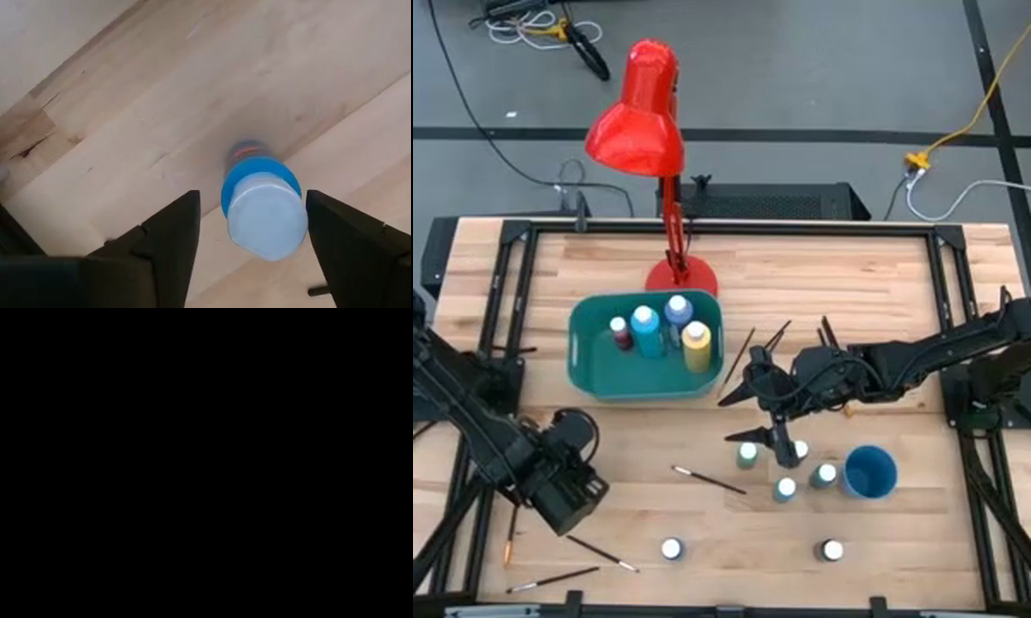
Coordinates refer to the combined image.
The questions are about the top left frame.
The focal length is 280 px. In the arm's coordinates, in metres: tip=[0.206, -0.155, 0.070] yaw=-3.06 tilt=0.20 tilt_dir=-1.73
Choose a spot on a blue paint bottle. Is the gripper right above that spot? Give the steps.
Blue paint bottle: at (265, 205)
Spot straight below the gripper: (255, 204)
Offset right in the image: about 0.001 m
Offset up in the image: about 0.004 m
Image right, in the arm's axes = (cos(yaw), sin(yaw)) = (cos(-3.06), sin(-3.06)) = (-0.997, -0.082)
Image up, in the arm's axes = (-sin(yaw), cos(yaw)) = (0.082, -0.997)
Move = offset right * image right + offset up * image up = 0.001 * (-0.997, -0.082) + 0.004 * (0.082, -0.997) = (-0.001, -0.004) m
Goal = tip + move = (0.206, -0.155) + (-0.001, -0.004) = (0.205, -0.159) m
Distance to move = sqrt((-0.001)^2 + (-0.004)^2) = 0.004 m
Lined up (within 0.02 m)? 0.004 < 0.02, so yes
